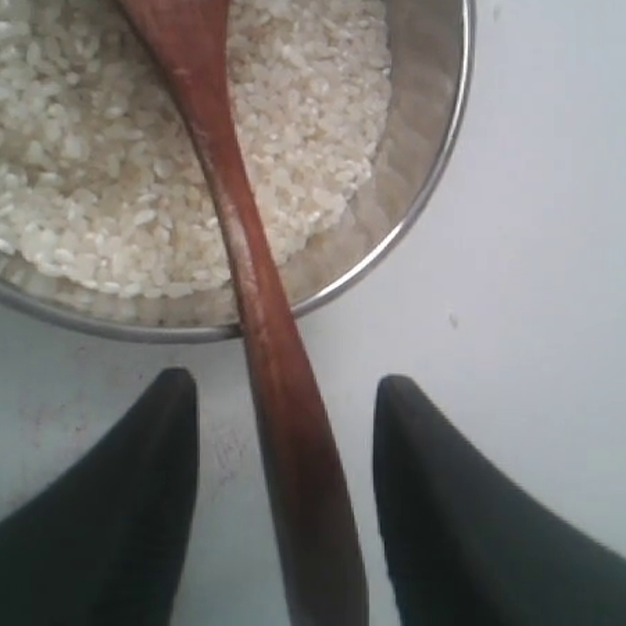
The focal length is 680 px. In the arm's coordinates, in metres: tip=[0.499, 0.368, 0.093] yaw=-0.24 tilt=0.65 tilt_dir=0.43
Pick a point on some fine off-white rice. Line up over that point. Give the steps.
Fine off-white rice: at (35, 127)
Going straight down, the gripper lands at: (293, 444)
Error right in the image ≈ -0.039 m
Error up in the image ≈ 0.057 m
Image right, in the arm's axes = (cos(yaw), sin(yaw)) = (cos(-0.24), sin(-0.24)) = (0.971, -0.238)
Image up, in the arm's axes = (-sin(yaw), cos(yaw)) = (0.238, 0.971)
Move = error right × image right + error up × image up = -0.039 × (0.971, -0.238) + 0.057 × (0.238, 0.971) = (-0.024, 0.065) m
New position = tip + move = (0.499, 0.368) + (-0.024, 0.065) = (0.475, 0.433) m
Distance to move = √((-0.024)² + 0.065²) = 0.069 m
Already lined up (within 0.02 m)? 0.069 ≥ 0.02, so no
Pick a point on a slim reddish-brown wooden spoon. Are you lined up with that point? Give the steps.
Slim reddish-brown wooden spoon: at (176, 0)
Going straight down, the gripper lands at: (293, 444)
Error right in the image ≈ -0.014 m
Error up in the image ≈ 0.084 m
Image right, in the arm's axes = (cos(yaw), sin(yaw)) = (cos(-0.24), sin(-0.24)) = (0.971, -0.238)
Image up, in the arm's axes = (-sin(yaw), cos(yaw)) = (0.238, 0.971)
Move = error right × image right + error up × image up = -0.014 × (0.971, -0.238) + 0.084 × (0.238, 0.971) = (0.006, 0.085) m
New position = tip + move = (0.499, 0.368) + (0.006, 0.085) = (0.505, 0.453) m
Distance to move = √(0.006² + 0.085²) = 0.085 m
Lined up (within 0.02 m)? 0.085 ≥ 0.02, so no
